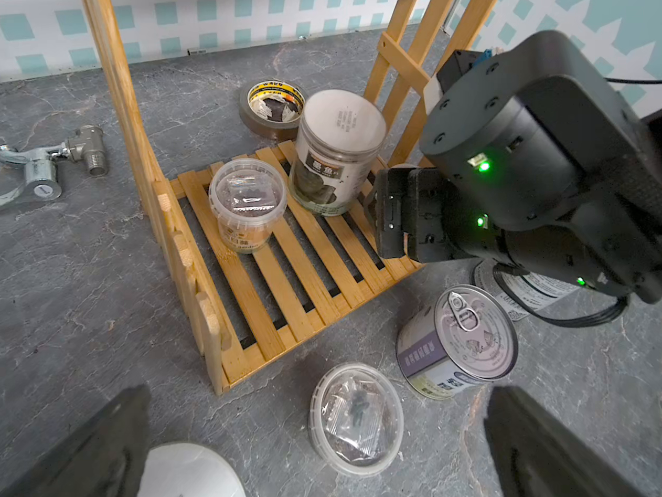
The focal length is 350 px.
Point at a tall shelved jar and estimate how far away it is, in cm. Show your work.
Location: (337, 150)
Edges: (294, 141), (372, 164)
Size in the image = √((372 − 294)² + (164 − 141)²) = 81 px
True size ≈ 7.7 cm
Distance = focal length × true size / size in the image = 350 × 7.7 / 81 = 33.3 cm
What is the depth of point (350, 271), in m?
0.38
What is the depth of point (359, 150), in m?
0.32
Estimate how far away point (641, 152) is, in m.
0.13
